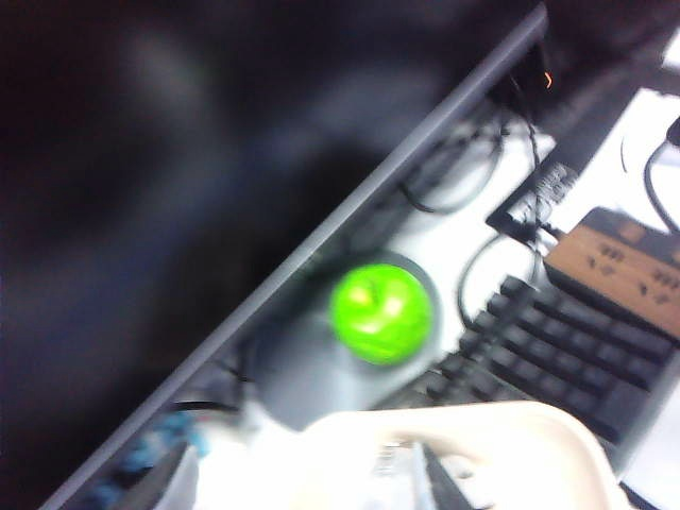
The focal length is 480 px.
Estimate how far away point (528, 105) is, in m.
0.556
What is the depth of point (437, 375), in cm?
35.9
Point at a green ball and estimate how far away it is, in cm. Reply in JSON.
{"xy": [380, 307], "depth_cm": 37.1}
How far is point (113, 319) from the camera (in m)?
0.287
